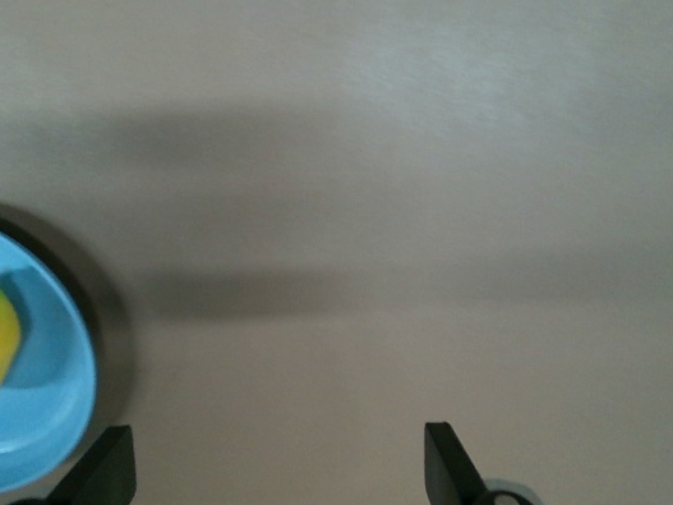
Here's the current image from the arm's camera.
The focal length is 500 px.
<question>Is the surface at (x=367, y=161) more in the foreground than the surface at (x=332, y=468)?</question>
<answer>Yes</answer>
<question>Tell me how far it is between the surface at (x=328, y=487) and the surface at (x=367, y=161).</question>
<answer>9.2 inches</answer>
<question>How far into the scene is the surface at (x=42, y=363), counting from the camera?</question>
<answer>12.4 inches</answer>
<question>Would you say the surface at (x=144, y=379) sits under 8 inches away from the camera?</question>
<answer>No</answer>
